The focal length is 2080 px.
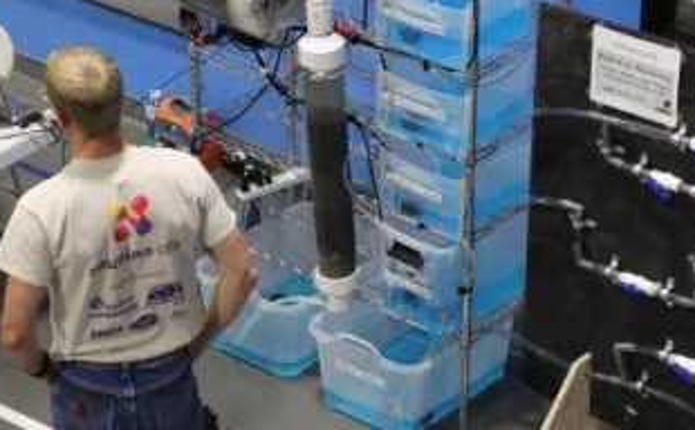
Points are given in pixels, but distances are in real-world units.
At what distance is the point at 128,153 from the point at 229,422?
183 cm

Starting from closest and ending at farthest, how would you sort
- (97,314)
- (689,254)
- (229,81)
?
1. (97,314)
2. (689,254)
3. (229,81)

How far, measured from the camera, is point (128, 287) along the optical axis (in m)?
4.44

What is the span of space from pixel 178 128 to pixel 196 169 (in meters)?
1.97

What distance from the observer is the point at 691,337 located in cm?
551

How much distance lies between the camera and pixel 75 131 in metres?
4.36

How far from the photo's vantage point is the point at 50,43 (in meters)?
7.59

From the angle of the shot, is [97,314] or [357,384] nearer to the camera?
[97,314]

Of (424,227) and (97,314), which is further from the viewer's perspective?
(424,227)

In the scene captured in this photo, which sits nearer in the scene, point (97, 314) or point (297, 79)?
point (97, 314)

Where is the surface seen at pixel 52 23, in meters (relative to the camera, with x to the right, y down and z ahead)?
(-1.05, -0.68, 7.53)

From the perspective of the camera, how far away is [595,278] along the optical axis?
566 centimetres

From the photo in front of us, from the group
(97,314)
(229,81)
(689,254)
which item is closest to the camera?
(97,314)

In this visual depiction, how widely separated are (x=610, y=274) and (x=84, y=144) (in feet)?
5.85

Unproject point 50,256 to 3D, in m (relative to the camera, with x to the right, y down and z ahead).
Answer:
(-0.62, 0.09, 4.37)

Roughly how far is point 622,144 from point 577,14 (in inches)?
14.3

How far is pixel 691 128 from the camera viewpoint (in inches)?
207

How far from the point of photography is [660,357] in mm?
5585

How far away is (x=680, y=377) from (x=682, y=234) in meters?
0.43

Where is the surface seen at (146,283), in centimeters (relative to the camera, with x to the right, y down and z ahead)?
(-42, 15, 445)

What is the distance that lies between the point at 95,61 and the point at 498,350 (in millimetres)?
2260

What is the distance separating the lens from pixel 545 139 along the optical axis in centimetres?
561

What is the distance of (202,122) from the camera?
20.8 ft
